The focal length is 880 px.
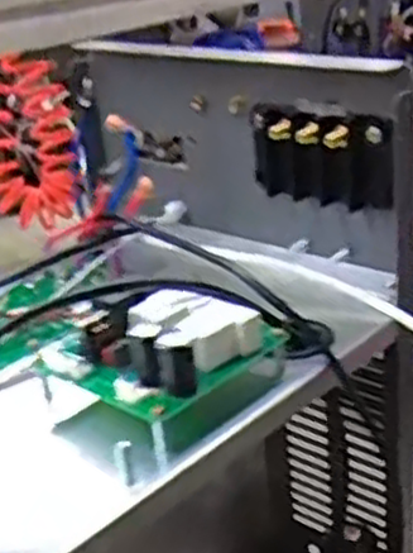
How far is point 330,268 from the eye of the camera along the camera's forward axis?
1.688 feet

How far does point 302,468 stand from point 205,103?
0.26 m

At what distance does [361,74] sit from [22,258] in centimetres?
89.5

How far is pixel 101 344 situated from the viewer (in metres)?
0.42

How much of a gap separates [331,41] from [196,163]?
1455mm

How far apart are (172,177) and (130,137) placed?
0.08 meters

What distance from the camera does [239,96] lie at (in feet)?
1.72

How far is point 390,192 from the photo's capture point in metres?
0.47

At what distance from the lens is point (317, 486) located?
611mm

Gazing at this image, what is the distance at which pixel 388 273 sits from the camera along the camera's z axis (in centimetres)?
49.0

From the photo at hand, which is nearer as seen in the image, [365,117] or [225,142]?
[365,117]

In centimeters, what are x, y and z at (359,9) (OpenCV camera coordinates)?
(31.4, -54.1, 186.0)

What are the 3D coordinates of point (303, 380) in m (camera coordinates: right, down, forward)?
(0.048, 0.051, 0.432)

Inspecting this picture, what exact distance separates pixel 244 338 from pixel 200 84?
0.20 meters

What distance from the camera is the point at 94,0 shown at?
2.916 feet

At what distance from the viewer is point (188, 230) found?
1.924ft

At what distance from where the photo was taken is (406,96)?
436 mm

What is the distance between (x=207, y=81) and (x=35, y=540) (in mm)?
296

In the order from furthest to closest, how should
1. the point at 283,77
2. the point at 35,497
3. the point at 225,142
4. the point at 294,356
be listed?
the point at 225,142
the point at 283,77
the point at 294,356
the point at 35,497

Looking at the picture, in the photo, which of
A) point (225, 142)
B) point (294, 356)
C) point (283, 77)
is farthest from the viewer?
point (225, 142)

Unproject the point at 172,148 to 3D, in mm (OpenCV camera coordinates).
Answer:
(-21, -80, 573)

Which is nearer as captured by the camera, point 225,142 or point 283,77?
point 283,77
